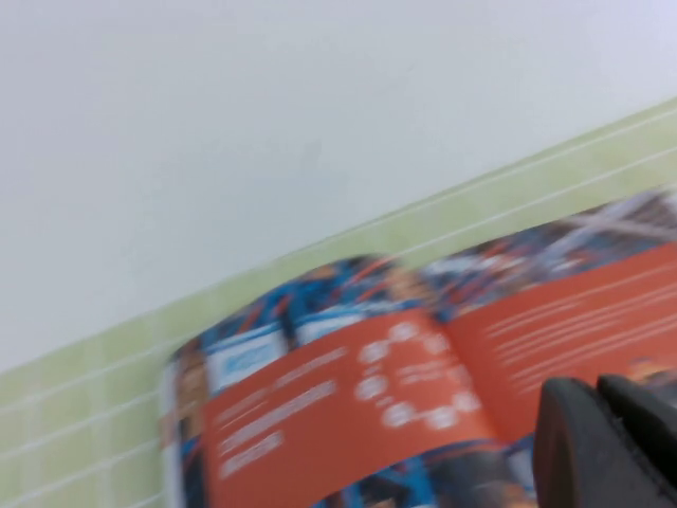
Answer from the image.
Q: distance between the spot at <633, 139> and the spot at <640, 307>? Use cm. Approx. 25.6 cm.
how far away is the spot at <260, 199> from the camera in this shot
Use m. Approx. 0.508 m.
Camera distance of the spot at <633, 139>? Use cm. Approx. 65.1 cm.
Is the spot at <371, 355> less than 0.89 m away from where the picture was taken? Yep.
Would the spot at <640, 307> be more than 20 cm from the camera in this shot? Yep.
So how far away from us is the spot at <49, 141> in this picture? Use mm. Approx. 404 mm.
